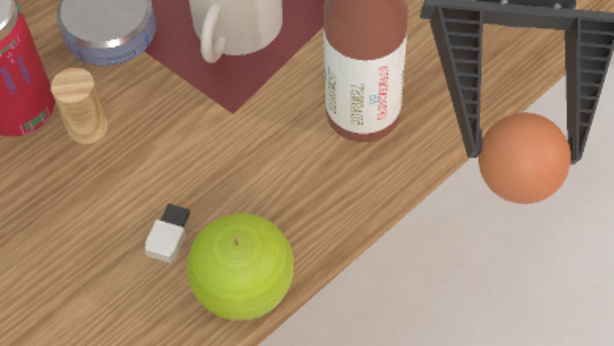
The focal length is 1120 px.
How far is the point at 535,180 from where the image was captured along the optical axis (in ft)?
2.174

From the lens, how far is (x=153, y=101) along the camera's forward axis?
3.295ft

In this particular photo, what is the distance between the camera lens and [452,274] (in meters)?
1.578

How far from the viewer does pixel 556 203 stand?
1629mm

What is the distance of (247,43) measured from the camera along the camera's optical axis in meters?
1.014

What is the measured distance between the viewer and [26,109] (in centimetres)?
95.8

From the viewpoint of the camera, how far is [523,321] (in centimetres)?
153.9

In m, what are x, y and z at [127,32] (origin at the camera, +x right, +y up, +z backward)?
(-0.159, 0.125, -0.999)

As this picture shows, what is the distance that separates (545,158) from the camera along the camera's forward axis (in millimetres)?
660

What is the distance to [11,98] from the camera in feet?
3.075
